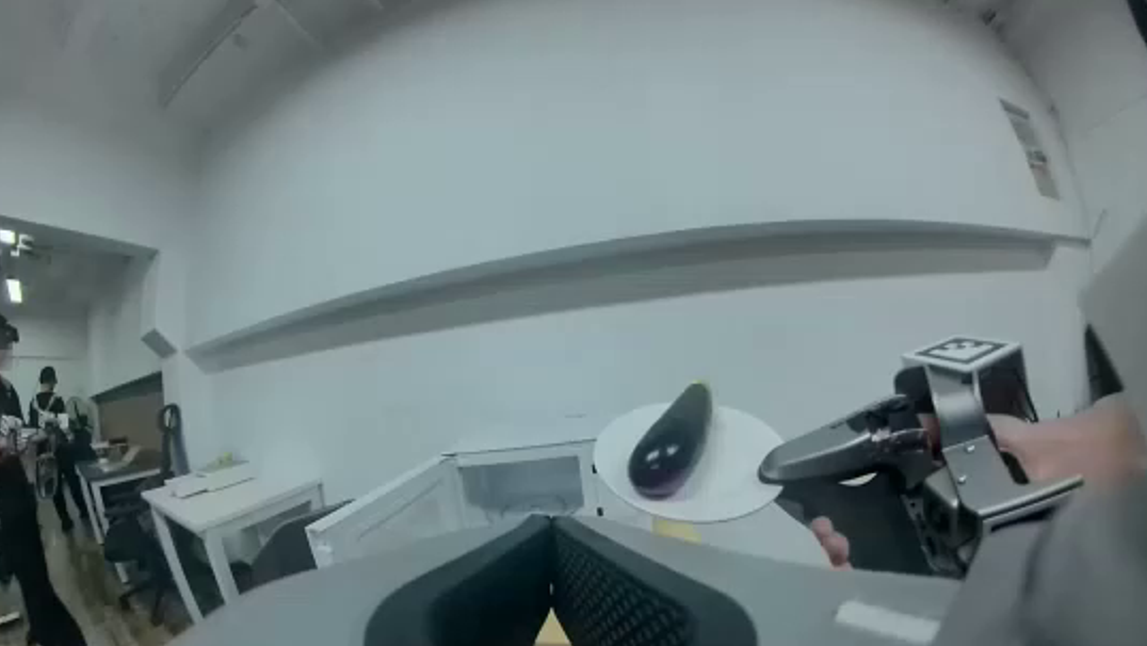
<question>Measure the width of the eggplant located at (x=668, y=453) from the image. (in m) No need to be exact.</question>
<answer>0.04 m</answer>
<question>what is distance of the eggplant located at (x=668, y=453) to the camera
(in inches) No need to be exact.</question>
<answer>9 in</answer>
